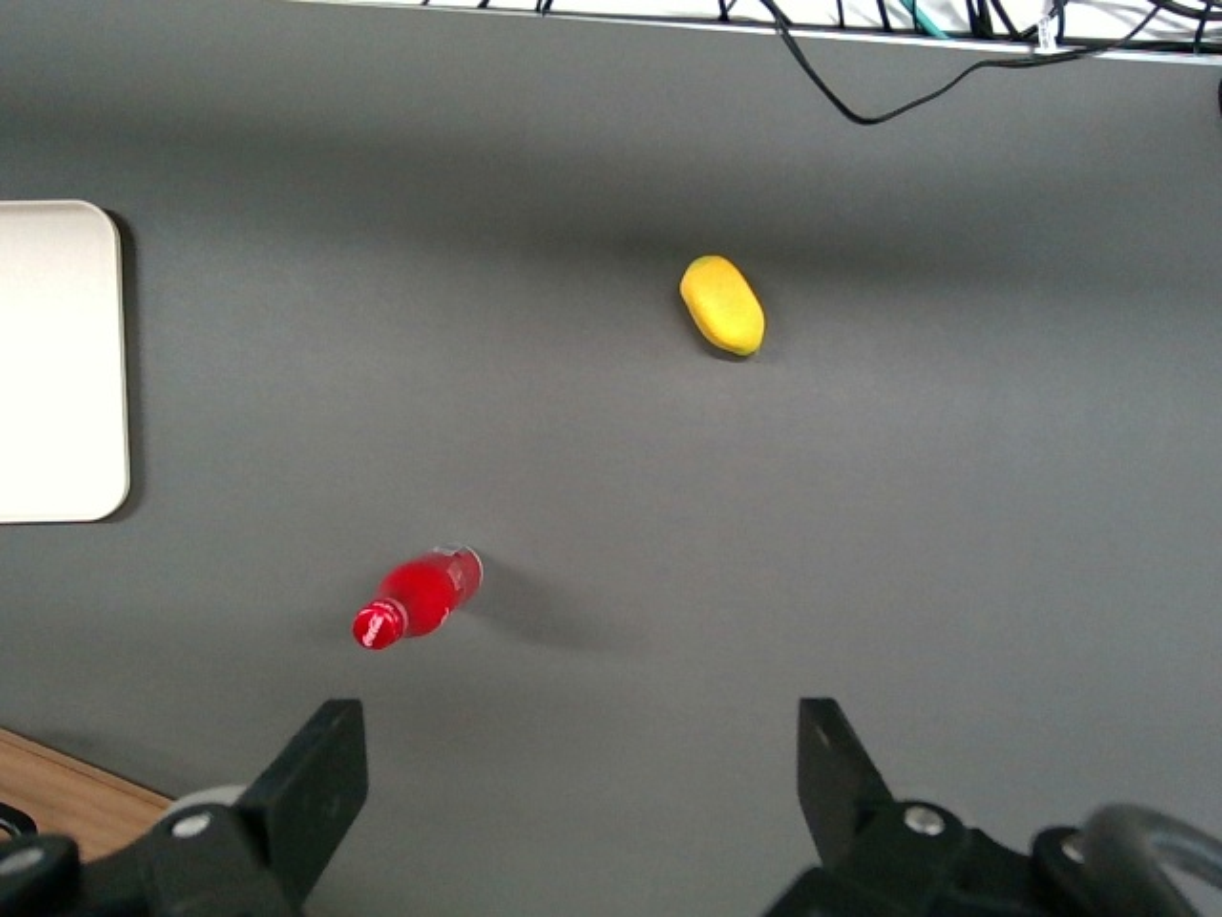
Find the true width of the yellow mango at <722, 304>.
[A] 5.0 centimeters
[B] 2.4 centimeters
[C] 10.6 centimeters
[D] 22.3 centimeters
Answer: A
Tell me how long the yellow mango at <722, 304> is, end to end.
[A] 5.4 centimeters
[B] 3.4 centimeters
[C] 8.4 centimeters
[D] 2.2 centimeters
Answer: C
